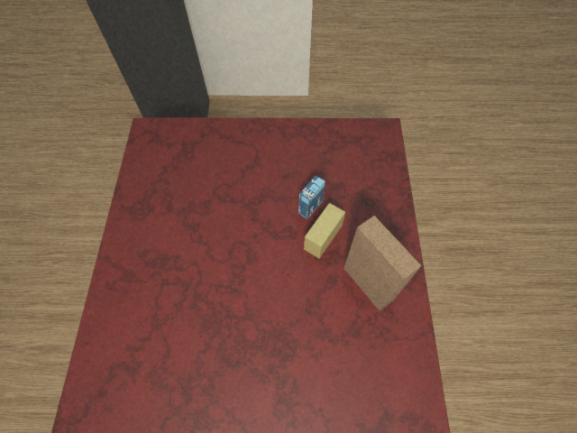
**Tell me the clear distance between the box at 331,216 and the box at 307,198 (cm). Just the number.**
4.2

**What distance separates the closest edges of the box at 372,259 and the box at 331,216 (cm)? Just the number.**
7.1

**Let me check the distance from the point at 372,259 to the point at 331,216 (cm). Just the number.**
22.0

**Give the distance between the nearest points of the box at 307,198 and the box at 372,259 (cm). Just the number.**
18.1

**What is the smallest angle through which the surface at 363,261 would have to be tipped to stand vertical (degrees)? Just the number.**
0

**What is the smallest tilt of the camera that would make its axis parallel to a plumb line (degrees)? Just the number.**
28

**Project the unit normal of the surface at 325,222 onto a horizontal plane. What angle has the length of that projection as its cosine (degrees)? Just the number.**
90

